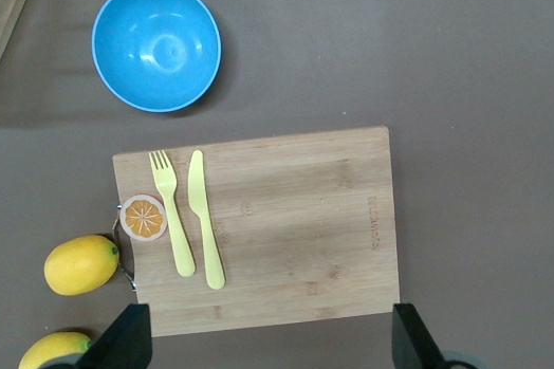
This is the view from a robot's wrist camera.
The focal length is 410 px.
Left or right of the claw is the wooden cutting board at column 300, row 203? right
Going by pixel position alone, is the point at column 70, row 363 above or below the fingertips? Below
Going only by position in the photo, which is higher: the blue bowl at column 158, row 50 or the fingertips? The blue bowl at column 158, row 50
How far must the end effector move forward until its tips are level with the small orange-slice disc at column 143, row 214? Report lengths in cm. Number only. 32
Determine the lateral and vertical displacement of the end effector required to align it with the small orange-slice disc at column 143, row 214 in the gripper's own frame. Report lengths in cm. left by 18, down by 3
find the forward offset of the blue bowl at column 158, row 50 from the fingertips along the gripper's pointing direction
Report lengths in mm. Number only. 316
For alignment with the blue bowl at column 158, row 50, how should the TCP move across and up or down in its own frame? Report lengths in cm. left by 15, up by 16
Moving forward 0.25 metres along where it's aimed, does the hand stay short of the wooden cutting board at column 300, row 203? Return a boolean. True
